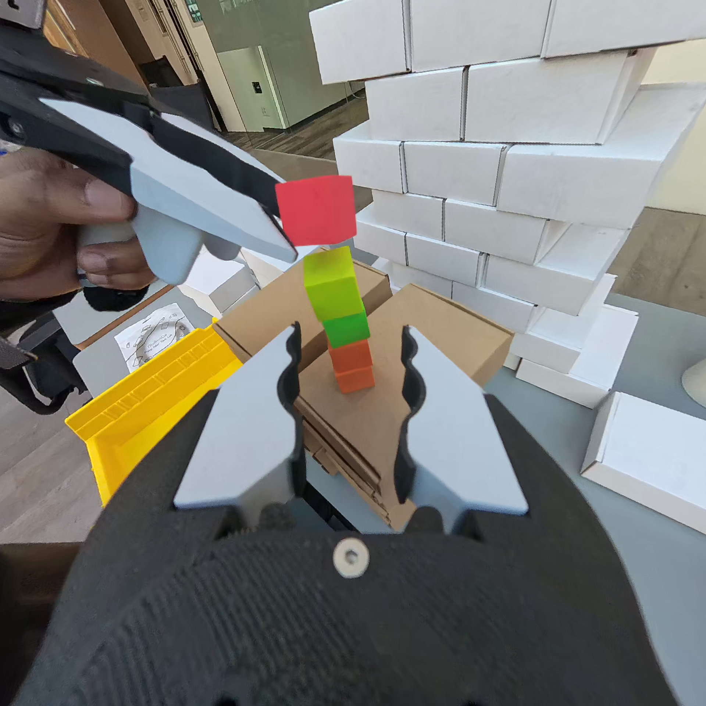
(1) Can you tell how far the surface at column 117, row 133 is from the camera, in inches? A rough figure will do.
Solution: 4
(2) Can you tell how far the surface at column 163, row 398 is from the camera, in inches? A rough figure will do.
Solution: 22
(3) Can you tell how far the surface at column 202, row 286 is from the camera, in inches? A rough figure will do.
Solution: 24
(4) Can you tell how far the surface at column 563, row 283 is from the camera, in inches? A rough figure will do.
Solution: 12
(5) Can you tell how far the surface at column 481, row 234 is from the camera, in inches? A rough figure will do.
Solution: 13
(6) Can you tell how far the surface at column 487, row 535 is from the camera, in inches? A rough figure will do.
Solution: 2
